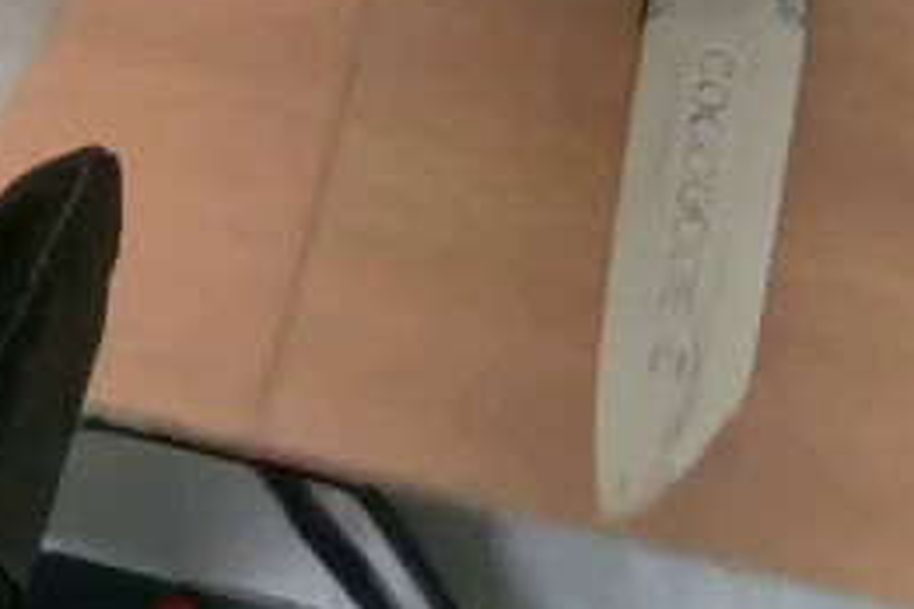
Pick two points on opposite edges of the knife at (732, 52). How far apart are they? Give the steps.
Real span ≈ 4.3 cm
Endpoints: (643, 39), (799, 63)
Apparent span = √((799 − 643)² + (63 − 39)²) = 158 px
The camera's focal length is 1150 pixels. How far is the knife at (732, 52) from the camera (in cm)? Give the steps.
Distance from the camera = focal length × real span / apparent span = 1150 × 4.3 / 158 = 31.3 cm
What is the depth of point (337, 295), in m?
0.332
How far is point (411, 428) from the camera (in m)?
0.324
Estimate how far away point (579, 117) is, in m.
0.335
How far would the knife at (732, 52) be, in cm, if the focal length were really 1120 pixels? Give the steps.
Distance from the camera = focal length × real span / apparent span = 1120 × 4.3 / 158 = 30.5 cm
